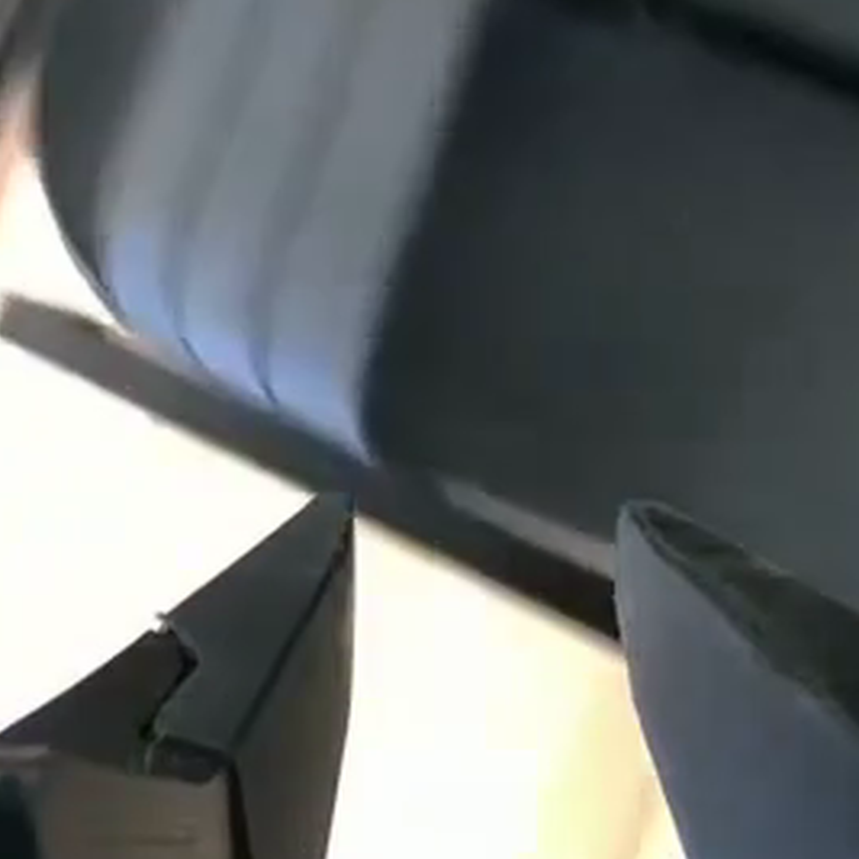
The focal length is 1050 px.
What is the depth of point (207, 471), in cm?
40.4
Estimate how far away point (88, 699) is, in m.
0.064
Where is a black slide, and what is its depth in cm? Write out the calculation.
Location: (529, 239)
Opposite edges: (573, 526), (787, 72)
Span in the image = sqrt((787 - 573)^2 + (526 - 72)^2) = 502 px
True span: about 8.5 cm
Distance from the camera = focal length * true span / span in the image = 1050 * 8.5 / 502 = 17.8 cm
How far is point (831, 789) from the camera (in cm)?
6.3
